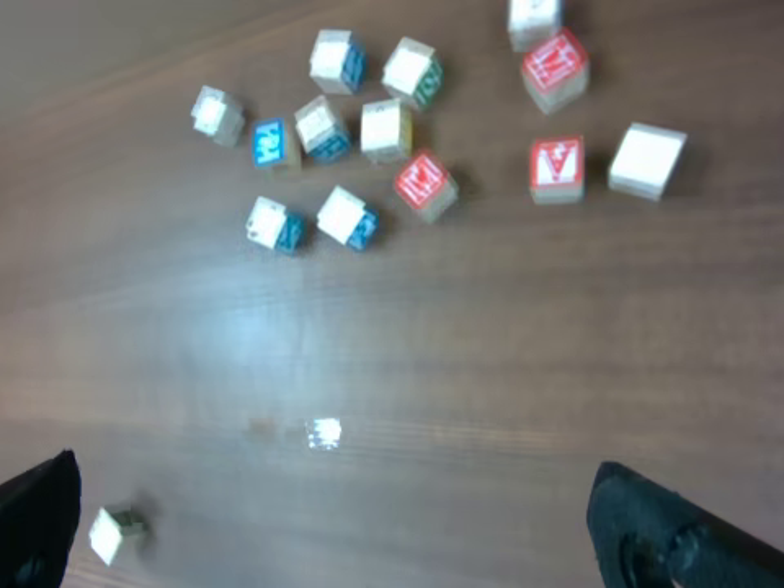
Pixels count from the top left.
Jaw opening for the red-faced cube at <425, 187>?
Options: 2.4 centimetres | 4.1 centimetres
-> 4.1 centimetres
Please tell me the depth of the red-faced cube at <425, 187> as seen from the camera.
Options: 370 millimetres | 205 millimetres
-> 370 millimetres
